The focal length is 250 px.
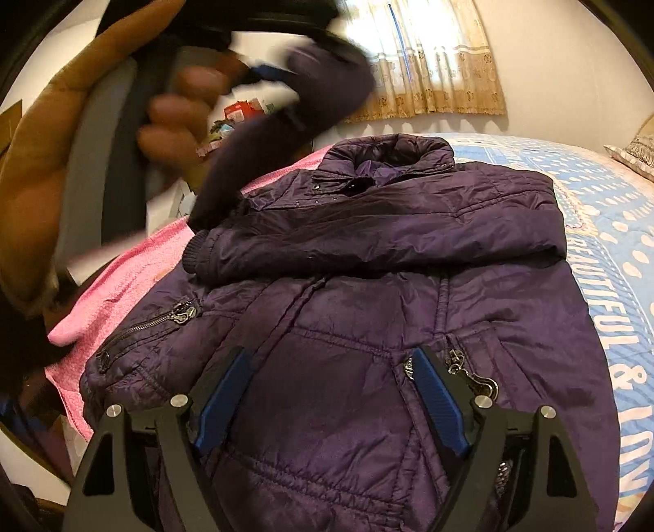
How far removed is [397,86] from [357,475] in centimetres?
219.4

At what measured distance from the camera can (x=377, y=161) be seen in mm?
400

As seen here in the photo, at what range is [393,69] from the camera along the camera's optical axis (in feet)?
4.602

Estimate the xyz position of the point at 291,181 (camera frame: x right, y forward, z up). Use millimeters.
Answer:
(-67, 420, 177)

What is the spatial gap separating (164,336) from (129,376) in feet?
0.157

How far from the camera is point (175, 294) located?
22.9cm

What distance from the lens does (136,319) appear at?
206mm

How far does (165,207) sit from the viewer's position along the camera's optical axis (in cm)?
158.1

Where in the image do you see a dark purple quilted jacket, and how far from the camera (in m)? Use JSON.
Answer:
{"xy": [367, 287], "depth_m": 0.164}

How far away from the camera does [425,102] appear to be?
147.6cm

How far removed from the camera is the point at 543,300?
0.347 feet

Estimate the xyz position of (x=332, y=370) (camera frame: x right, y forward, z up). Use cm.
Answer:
(0.2, 11.5, -4.2)

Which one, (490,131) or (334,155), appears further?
(490,131)

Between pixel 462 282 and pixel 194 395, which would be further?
pixel 462 282

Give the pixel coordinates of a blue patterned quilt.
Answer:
[612,246]

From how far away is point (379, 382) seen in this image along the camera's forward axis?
10.4 centimetres

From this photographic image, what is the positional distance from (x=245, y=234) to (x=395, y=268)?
0.467ft

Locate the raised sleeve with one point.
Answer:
(319, 90)

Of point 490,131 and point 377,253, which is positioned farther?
point 490,131

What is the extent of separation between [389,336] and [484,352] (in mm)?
49
